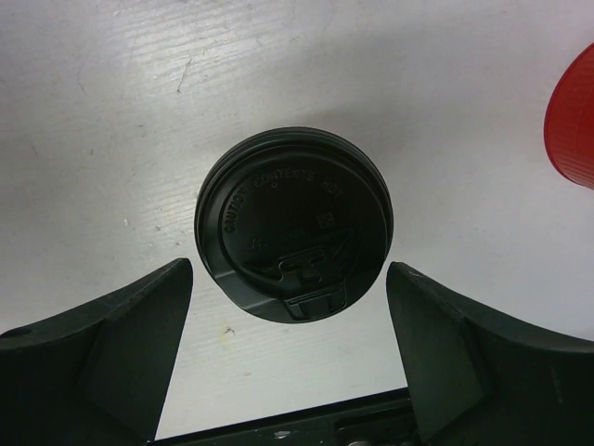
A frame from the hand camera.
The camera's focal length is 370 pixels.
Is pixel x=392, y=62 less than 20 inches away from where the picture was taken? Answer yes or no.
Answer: Yes.
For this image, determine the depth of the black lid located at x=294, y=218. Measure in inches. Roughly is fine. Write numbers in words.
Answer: Six inches.
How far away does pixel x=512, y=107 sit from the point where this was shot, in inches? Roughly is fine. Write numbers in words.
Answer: Nine inches.
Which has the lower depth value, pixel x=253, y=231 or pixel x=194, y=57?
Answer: Pixel x=253, y=231.
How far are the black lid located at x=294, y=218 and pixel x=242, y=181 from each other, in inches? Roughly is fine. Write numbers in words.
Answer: One inch.
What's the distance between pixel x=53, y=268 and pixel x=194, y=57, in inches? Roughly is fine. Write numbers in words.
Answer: Seven inches.
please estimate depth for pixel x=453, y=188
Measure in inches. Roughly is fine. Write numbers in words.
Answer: Ten inches.
